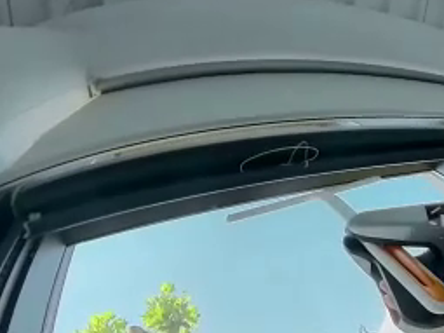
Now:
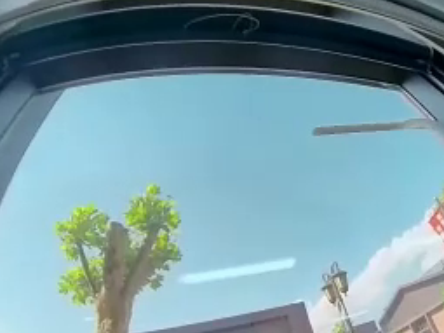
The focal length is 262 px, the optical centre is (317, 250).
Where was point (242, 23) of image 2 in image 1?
[291, 149]
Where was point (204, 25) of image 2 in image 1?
[251, 157]
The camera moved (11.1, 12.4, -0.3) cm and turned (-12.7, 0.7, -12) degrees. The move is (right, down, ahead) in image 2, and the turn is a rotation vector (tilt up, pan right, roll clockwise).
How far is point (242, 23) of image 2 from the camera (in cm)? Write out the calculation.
Same point in image 1: (291, 149)
Lens distortion: too large to triangulate
Estimated depth ≈ 31.9 cm
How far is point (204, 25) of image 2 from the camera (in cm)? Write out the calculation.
Same point in image 1: (251, 157)
Lens distortion: too large to triangulate
Estimated depth ≈ 30.1 cm
